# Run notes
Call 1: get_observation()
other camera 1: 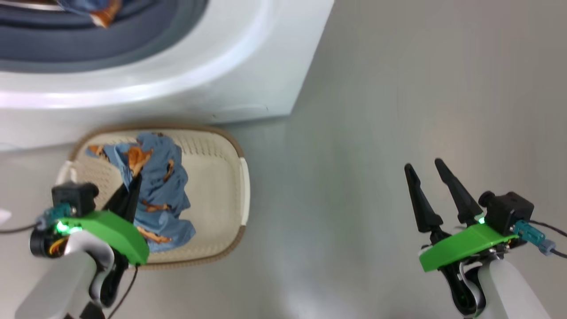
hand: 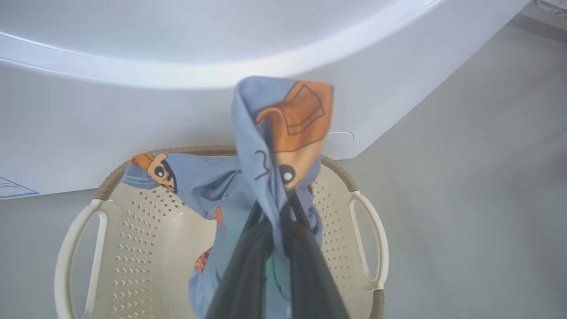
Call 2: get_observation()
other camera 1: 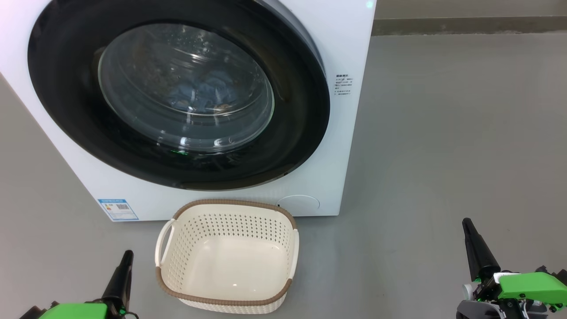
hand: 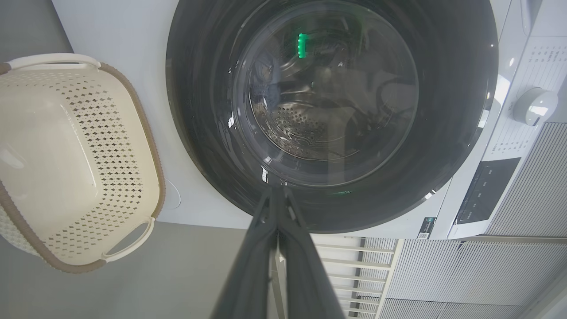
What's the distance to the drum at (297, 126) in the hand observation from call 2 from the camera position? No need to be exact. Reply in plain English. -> The drum at (297, 126) in the hand observation from call 2 has a depth from the camera of 390 mm.
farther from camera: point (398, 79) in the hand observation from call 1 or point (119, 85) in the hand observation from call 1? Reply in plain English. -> Between point (398, 79) in the hand observation from call 1 and point (119, 85) in the hand observation from call 1, the object deeper in the scene is point (398, 79) in the hand observation from call 1.
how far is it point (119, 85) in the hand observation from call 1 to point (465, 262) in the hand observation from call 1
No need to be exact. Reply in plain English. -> Between point (119, 85) in the hand observation from call 1 and point (465, 262) in the hand observation from call 1, the distance is 615 mm.
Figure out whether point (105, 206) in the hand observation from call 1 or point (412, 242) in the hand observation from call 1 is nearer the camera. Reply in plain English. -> Of point (412, 242) in the hand observation from call 1 and point (105, 206) in the hand observation from call 1, the one in front from the camera's view is point (105, 206) in the hand observation from call 1.
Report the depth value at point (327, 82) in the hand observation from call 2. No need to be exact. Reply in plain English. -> The distance between the lens and point (327, 82) in the hand observation from call 2 is 353 mm.
